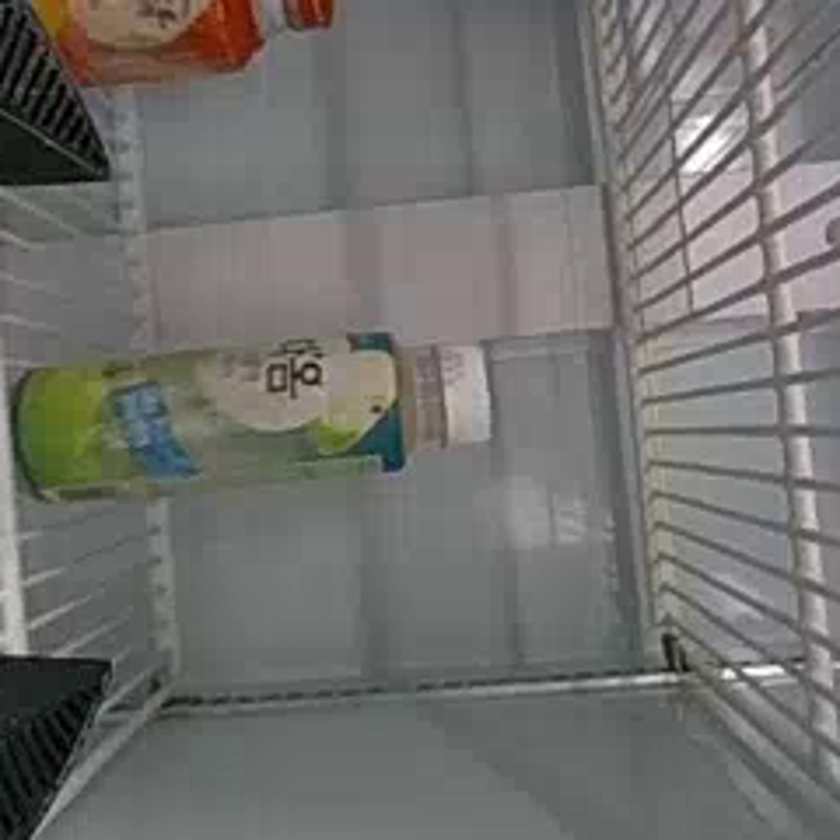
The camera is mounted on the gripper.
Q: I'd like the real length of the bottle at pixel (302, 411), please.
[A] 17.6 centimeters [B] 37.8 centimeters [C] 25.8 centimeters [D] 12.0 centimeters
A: [A]
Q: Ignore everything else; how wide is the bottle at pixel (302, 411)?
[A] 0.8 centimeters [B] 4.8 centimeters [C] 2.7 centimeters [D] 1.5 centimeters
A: [B]
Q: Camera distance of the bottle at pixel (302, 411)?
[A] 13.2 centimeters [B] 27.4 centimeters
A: [B]
